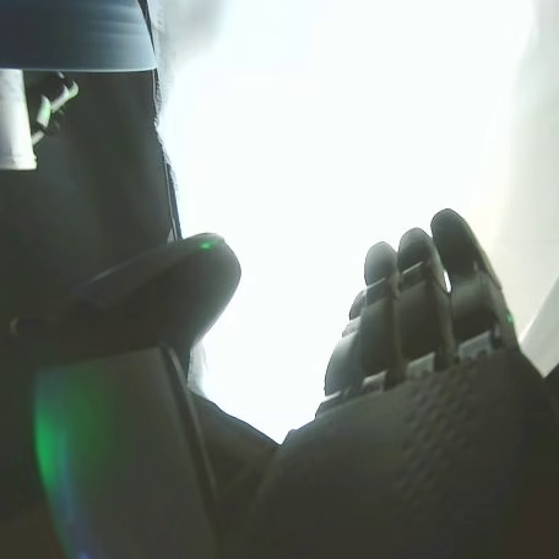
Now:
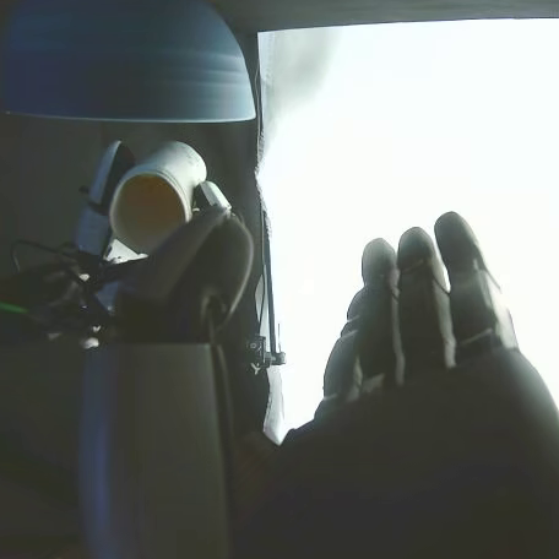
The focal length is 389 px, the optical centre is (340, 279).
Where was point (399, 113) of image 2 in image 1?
[294, 66]
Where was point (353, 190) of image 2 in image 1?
[256, 141]
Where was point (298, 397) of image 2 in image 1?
[218, 349]
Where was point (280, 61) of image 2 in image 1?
[171, 8]
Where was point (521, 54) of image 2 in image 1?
[398, 15]
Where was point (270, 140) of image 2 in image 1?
[167, 91]
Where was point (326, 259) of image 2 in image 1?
[235, 210]
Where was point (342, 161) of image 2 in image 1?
[243, 112]
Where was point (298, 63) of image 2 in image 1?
[191, 10]
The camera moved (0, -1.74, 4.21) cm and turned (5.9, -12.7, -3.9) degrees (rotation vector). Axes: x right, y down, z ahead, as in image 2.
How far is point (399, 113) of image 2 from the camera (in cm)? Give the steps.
In image 1: (294, 66)
Lens distortion: small
With the camera's turn undone = (294, 66) rotated by (-5.9, 12.7, 3.9) degrees = (393, 115)
Shift in x = 393 - 399 = -6 px, too small to triangulate
Estimated depth ≈ 38.7 cm
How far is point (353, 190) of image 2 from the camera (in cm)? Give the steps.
In image 1: (256, 141)
Lens distortion: small
With the camera's turn undone = (256, 141) rotated by (-5.9, 12.7, 3.9) degrees = (352, 185)
Shift in y = 185 - 190 = -5 px, too small to triangulate
Estimated depth ≈ 46.4 cm
